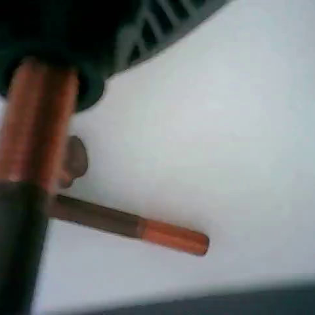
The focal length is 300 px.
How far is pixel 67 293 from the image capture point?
206 mm

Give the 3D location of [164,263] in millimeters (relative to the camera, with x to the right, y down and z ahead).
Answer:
(5, 77, 219)

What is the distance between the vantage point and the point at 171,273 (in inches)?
8.49

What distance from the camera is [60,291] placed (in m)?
0.207

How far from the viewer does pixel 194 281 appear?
214 millimetres

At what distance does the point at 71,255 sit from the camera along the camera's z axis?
21.9 centimetres

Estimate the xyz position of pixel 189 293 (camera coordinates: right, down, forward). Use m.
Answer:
(0.023, 0.095, 0.210)

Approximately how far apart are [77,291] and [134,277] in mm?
40

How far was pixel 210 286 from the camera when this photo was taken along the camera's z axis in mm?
213

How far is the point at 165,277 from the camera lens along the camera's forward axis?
0.214 metres

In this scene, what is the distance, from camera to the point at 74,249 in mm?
221

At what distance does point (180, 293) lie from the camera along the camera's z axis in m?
0.210

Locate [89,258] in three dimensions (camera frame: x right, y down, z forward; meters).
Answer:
(-0.049, 0.073, 0.218)
